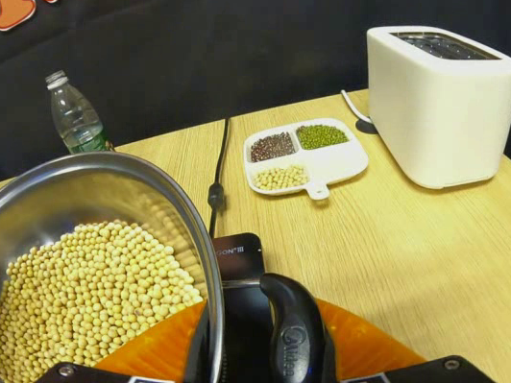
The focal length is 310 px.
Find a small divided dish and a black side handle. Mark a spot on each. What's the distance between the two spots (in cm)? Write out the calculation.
Small divided dish: at (335, 161), depth ≈ 35.8 cm
Black side handle: at (297, 339), depth ≈ 9.8 cm
Difference in the image plane ≈ 11.3 cm
Depth difference = 35.8 - 9.8 = 26.0 cm
Distance = sqrt(difference in the image plane^2 + depth difference^2) = sqrt(11.3^2 + 26.0^2) = 28.3 cm
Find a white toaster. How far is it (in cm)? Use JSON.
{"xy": [442, 80], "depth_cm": 21.2}
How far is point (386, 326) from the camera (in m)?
0.19
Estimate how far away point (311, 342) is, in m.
0.10
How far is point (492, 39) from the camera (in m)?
0.52
